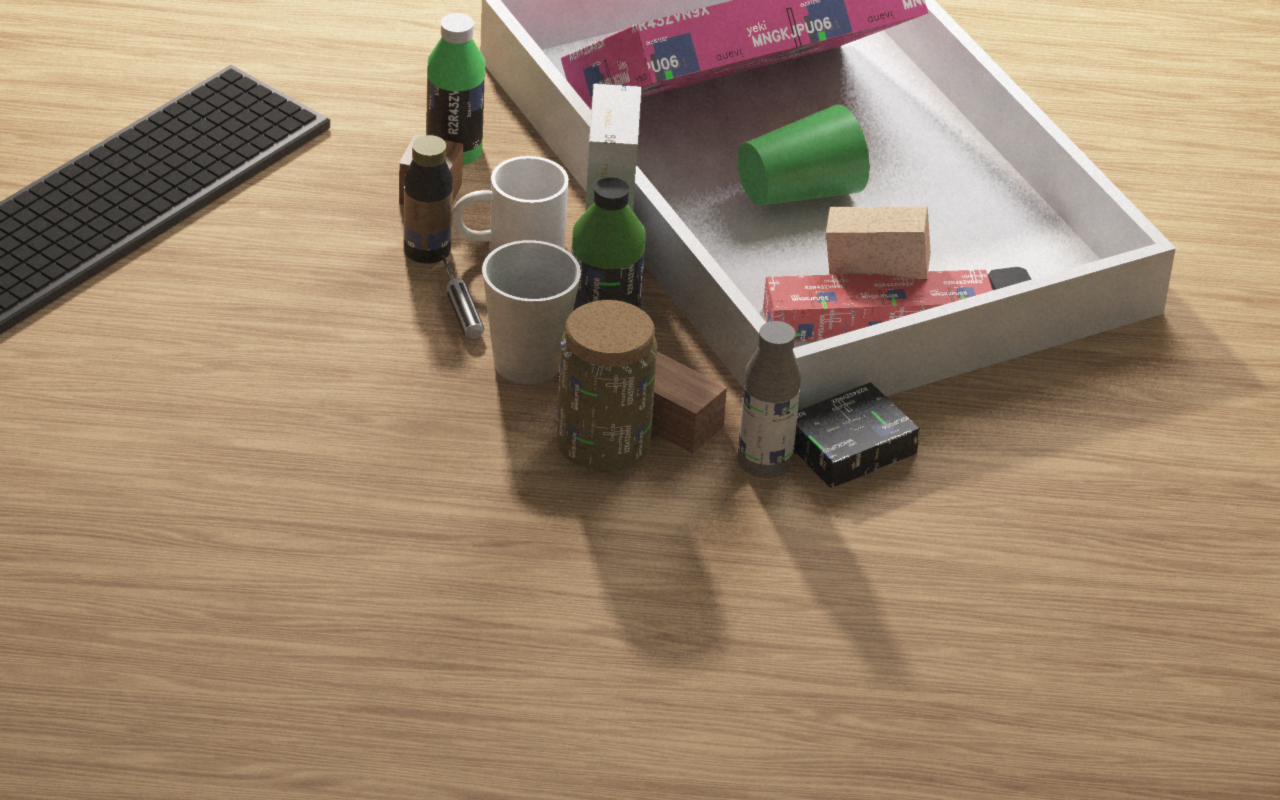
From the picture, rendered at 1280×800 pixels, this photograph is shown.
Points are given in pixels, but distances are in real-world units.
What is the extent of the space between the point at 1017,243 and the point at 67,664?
998 millimetres

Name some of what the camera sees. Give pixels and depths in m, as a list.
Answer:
- screwdriver [463, 306]: 3.282 m
- bottle [609, 247]: 3.198 m

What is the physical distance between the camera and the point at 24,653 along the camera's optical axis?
294.5 centimetres

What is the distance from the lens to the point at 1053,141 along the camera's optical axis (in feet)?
11.246

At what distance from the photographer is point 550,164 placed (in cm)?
335.1

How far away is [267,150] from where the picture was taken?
344.9 centimetres

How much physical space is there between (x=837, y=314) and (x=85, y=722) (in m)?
0.789

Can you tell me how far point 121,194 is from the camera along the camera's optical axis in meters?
3.381

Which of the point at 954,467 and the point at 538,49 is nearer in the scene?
the point at 954,467

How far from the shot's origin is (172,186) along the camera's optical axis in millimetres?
3394

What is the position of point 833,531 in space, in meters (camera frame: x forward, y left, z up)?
(3.106, -0.162, -0.110)

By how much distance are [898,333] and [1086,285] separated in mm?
193

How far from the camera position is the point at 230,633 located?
117.12 inches

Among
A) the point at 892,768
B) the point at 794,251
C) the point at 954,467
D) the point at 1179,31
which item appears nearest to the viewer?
the point at 892,768

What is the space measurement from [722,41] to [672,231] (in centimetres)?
20.6

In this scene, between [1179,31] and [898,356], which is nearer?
[898,356]

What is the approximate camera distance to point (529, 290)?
3.245 m

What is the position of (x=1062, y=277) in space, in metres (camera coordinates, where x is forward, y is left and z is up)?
(3.265, -0.371, 0.108)
